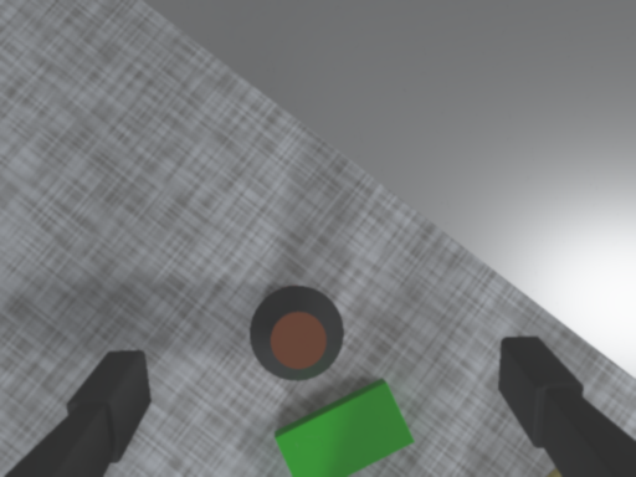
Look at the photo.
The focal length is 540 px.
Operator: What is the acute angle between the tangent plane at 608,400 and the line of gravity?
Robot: 90 deg
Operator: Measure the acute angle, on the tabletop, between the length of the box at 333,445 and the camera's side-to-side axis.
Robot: 25 deg
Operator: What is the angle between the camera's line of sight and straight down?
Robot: 6 deg
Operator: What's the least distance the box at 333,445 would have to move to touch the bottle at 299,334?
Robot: 0.043 m
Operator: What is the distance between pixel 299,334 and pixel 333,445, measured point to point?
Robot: 0.167 m
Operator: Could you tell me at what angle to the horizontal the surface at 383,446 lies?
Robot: 0 deg
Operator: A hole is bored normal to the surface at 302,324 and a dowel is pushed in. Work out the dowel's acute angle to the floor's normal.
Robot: 0 deg
